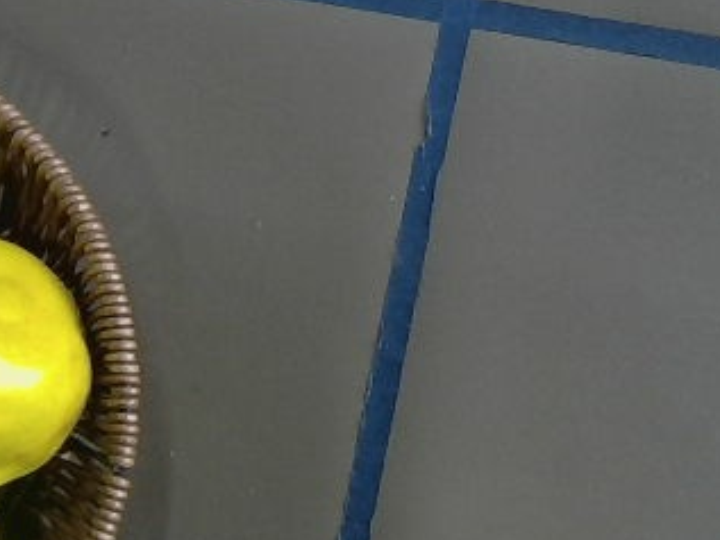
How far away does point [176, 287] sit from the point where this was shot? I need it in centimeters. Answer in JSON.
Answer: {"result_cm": 35.7}
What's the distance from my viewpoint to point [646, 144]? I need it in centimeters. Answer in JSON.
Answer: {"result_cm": 33.4}
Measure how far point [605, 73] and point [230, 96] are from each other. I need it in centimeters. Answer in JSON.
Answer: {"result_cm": 12.3}
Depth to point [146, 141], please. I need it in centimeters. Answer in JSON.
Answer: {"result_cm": 36.3}
